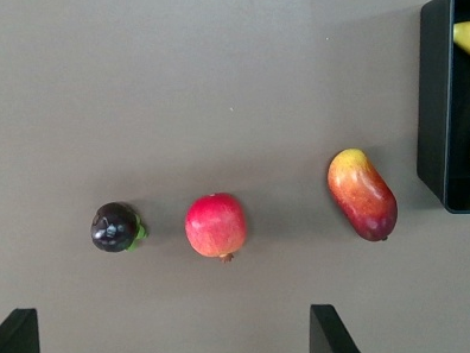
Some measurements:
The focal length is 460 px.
To drag the small dark fruit near (114, 227) away from the centre of the photo, which way should it be pulled, right or left?
=> left
Suppose the robot is aiming for the small dark fruit near (114, 227) but is positioned above the oblong red-yellow fruit near (362, 194) by mistake. To fix this, should it move right or left?
=> left
If the box near (432, 101) were pushed a little toward the right edge of the frame, would it get farther from the centre?
=> yes
For the oblong red-yellow fruit near (362, 194) to be deleted by the crop, which half of the frame should be trimmed off, left or right?
=> right
